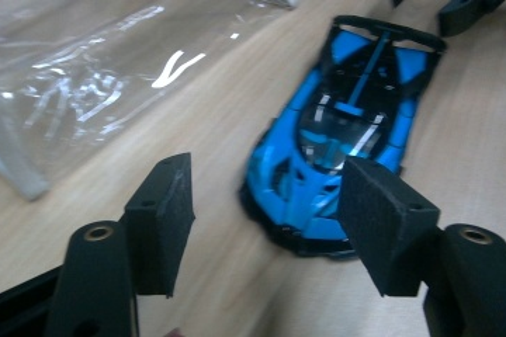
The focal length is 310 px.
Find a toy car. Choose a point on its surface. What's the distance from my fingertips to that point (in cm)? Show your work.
Where the fingertips would meet: pixel (265, 189), depth ≈ 11.4 cm
Toy car: pixel (347, 115), depth ≈ 15.3 cm
Forward = object depth - fingertip depth = 15.3 - 11.4 = 3.9 cm
Right of the fingertips ≈ 4.5 cm
Down from the fingertips ≈ -3.4 cm
Distance = sqrt(forward^2 + right^2 + down^2) = sqrt(3.9^2 + 4.5^2 + (-3.4)^2) = 6.9 cm
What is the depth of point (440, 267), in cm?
6.8
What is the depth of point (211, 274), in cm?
13.7
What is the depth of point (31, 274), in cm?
13.9
